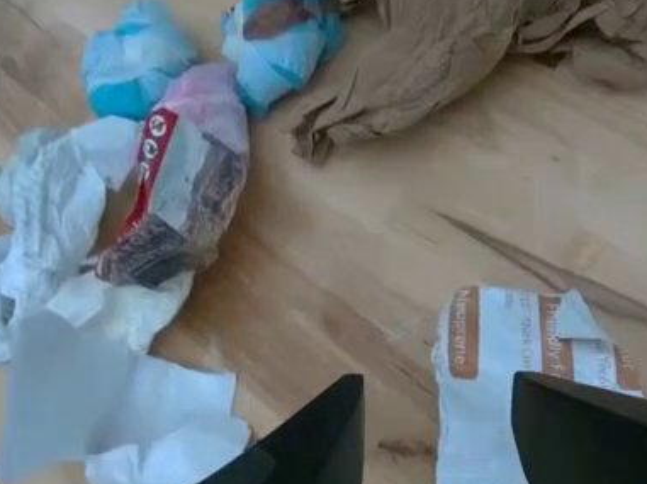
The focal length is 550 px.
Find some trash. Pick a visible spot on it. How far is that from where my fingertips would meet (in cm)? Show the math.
Where the fingertips would meet: at (437, 392), depth ~ 10.9 cm
Trash: at (140, 55), depth ~ 24.5 cm
Forward = object depth - fingertip depth = 24.5 - 10.9 = 13.6 cm
Right of the fingertips ~ -12.1 cm
Down from the fingertips ~ -12.8 cm
Straight-line distance = sqrt(forward**2 + right**2 + down**2) = sqrt(13.6**2 + (-12.1)**2 + (-12.8)**2) = 22.3 cm
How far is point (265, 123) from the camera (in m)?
0.251
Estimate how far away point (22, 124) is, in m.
0.306
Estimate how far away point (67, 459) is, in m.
0.221
